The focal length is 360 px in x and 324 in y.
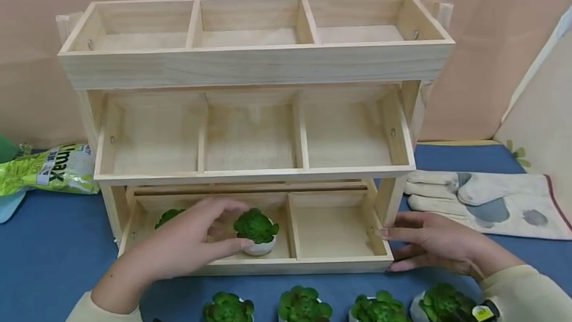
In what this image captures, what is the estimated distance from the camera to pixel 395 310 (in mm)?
495

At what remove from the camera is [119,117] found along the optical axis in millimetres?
477

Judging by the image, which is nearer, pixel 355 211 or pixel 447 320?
pixel 447 320

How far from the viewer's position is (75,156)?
0.629m

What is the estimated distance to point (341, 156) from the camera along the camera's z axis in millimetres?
501

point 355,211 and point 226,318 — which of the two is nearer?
point 226,318

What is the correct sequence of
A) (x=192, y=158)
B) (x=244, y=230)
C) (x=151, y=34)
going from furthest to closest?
(x=244, y=230), (x=192, y=158), (x=151, y=34)

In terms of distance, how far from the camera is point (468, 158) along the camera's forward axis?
0.788 metres

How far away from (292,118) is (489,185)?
1.390ft

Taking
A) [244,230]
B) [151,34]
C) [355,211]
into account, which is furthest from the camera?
[355,211]

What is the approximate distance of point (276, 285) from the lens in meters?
0.543

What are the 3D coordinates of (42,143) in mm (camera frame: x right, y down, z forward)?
(-501, -37, 668)

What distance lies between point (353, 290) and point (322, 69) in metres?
0.367

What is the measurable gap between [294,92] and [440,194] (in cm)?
36.6

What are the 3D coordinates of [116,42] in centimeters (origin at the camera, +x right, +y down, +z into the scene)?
(-21.9, -17.0, 42.3)

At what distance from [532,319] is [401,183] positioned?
202mm

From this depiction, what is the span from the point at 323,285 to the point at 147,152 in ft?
1.101

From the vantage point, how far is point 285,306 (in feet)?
1.611

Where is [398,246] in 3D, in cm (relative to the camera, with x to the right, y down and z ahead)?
(17.6, 14.8, 61.6)

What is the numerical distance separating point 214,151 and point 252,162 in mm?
56

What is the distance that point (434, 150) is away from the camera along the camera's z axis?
30.92 inches

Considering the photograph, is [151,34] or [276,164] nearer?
[151,34]

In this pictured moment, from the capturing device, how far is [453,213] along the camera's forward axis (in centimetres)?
66.4
